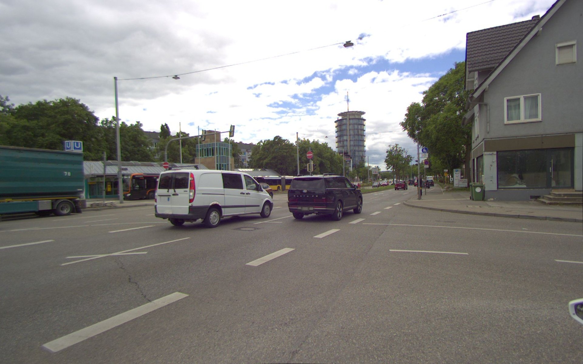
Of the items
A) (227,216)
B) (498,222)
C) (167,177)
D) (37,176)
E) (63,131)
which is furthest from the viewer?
(63,131)

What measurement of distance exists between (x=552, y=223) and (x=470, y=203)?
16.8ft

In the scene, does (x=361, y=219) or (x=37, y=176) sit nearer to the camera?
(x=361, y=219)

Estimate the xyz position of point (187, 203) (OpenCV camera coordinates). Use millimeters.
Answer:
(-3208, 566, 8992)

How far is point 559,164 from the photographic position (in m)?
18.2

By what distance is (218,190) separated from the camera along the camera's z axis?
1020cm

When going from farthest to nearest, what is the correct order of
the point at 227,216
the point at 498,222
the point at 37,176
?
the point at 37,176
the point at 227,216
the point at 498,222

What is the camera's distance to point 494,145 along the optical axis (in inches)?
696

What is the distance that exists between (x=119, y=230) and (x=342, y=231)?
21.5 ft

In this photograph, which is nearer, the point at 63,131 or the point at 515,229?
the point at 515,229

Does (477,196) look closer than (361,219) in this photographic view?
No

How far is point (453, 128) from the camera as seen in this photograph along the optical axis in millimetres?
35031

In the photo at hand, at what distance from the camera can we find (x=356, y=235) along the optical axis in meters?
7.63

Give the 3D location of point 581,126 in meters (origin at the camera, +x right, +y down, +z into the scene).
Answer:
(15.37, -2.99, 15.98)

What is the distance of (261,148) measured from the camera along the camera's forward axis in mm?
79857

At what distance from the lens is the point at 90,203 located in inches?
749

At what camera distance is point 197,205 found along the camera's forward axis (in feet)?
31.5

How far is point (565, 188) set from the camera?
16218 mm

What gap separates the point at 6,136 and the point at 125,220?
52.3 metres

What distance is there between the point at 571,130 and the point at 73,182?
28.4 metres

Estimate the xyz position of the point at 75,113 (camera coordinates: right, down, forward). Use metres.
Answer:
(-35.51, -11.03, 48.54)

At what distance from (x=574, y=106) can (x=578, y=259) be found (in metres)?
15.3

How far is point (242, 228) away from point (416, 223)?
18.1 ft
